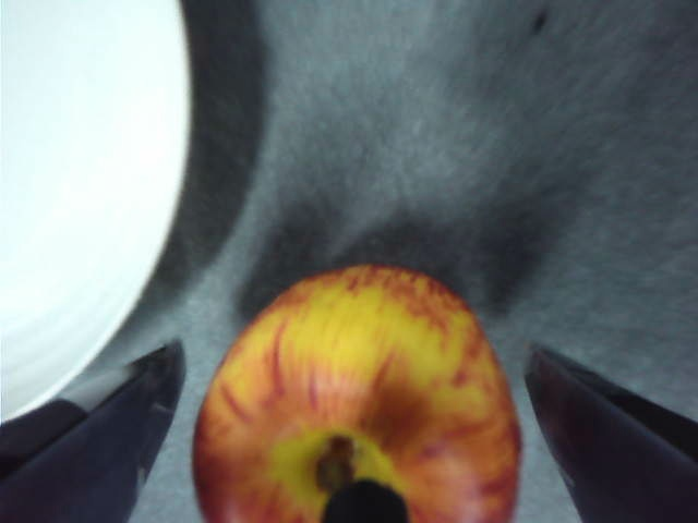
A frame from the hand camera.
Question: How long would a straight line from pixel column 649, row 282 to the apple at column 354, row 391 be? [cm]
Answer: ~10.8 centimeters

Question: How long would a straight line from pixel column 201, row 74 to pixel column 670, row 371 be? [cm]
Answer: ~16.8 centimeters

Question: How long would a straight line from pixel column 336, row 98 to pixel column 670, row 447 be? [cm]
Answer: ~11.6 centimeters

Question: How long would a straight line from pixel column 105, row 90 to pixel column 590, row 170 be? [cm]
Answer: ~13.8 centimeters

